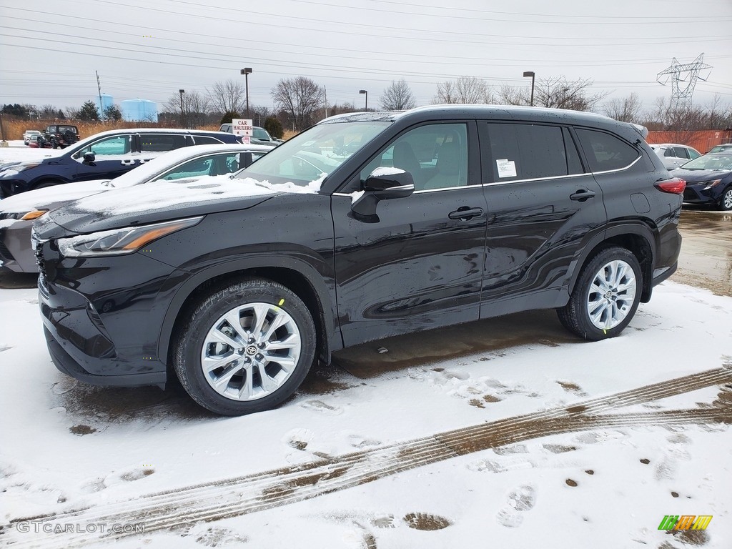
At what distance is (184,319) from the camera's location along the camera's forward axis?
9.22 ft

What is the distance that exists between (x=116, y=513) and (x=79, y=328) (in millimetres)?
950

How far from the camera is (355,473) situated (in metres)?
2.50

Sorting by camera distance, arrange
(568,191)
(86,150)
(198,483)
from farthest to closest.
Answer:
(86,150)
(568,191)
(198,483)

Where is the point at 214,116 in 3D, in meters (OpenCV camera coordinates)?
(-17.17, -17.90, 59.47)

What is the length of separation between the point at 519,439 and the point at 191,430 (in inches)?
69.9

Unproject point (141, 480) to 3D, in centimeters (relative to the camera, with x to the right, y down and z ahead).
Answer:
(-104, 96, 244)

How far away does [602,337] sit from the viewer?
426 centimetres

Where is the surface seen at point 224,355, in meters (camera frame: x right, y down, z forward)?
(-0.77, 0.44, 2.85)

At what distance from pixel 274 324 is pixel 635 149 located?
3319 mm

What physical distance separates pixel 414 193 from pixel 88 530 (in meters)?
2.44

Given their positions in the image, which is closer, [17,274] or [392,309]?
[392,309]

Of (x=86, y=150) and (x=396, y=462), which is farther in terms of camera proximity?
(x=86, y=150)

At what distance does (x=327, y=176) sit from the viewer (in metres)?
3.20

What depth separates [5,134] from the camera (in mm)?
48156

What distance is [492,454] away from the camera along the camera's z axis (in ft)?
8.73

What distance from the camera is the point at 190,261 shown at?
8.81 ft

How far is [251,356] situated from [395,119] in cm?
177

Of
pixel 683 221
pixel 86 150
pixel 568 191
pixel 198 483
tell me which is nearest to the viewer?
pixel 198 483

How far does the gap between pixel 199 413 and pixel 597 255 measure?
3.12m

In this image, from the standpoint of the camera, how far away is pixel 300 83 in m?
67.9

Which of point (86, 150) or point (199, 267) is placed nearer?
point (199, 267)

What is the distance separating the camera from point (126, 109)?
3137 inches
